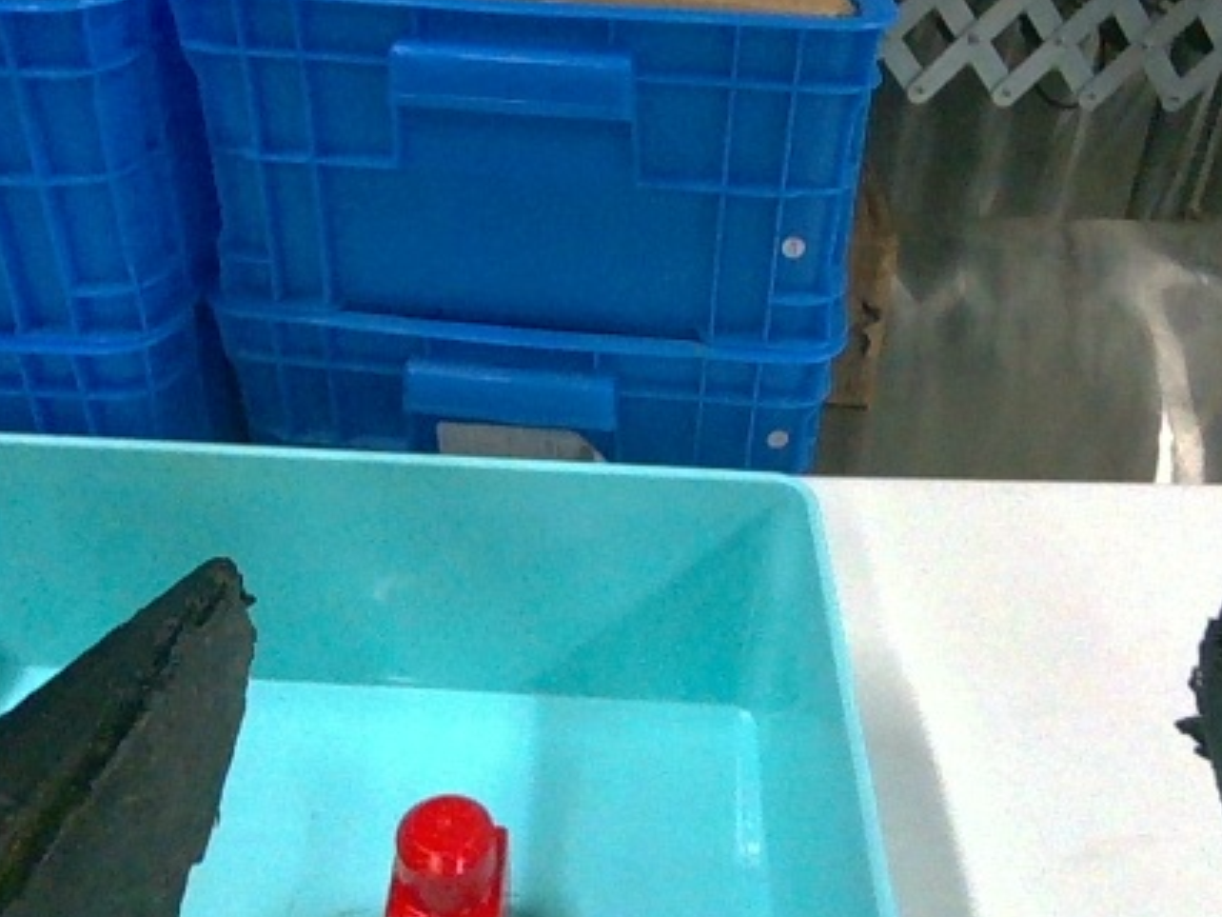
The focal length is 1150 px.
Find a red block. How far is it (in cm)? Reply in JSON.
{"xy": [446, 909], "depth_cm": 29.6}
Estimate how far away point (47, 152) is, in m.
0.48
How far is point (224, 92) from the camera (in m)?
0.50
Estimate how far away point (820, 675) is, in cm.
32.2
